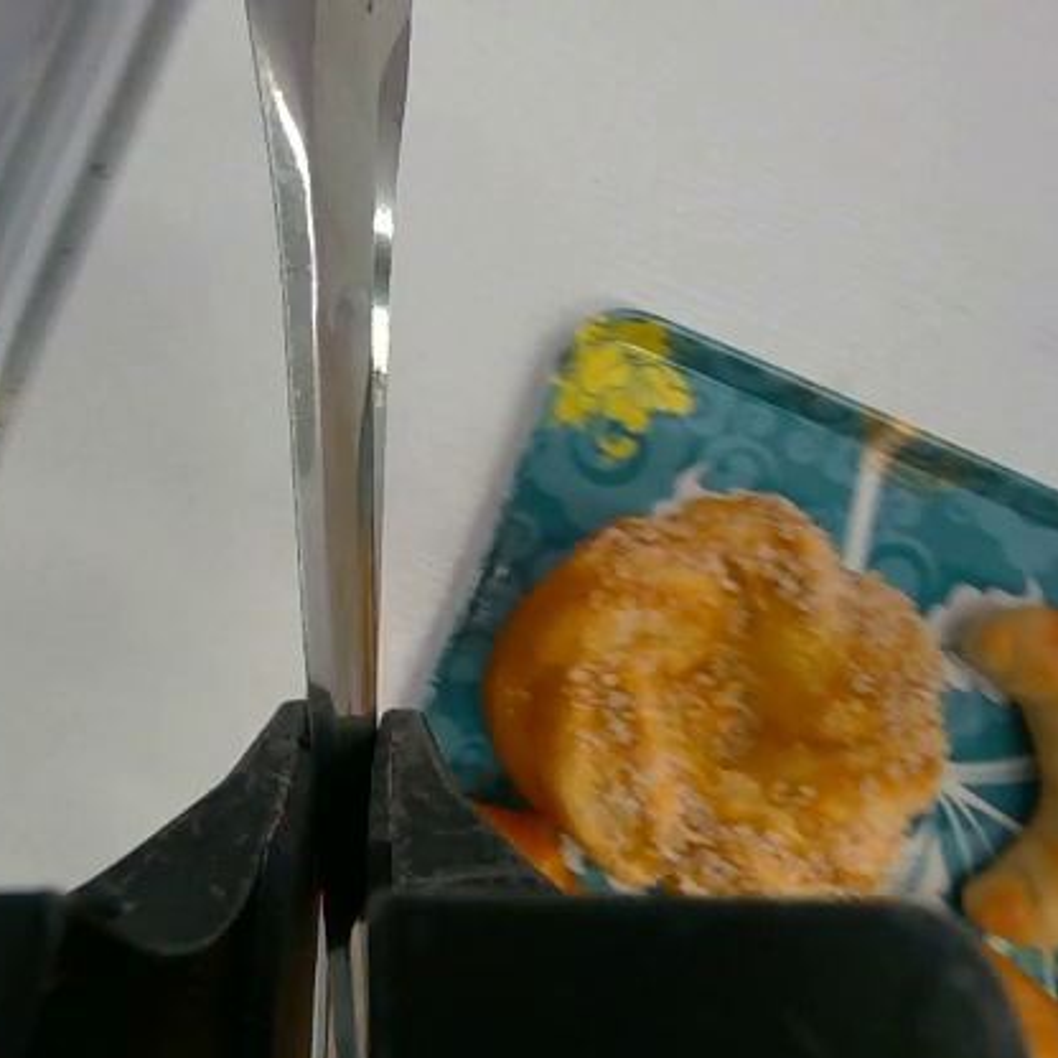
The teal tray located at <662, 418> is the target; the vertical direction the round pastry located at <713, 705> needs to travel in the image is up.
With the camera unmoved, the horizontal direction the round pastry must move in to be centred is left.
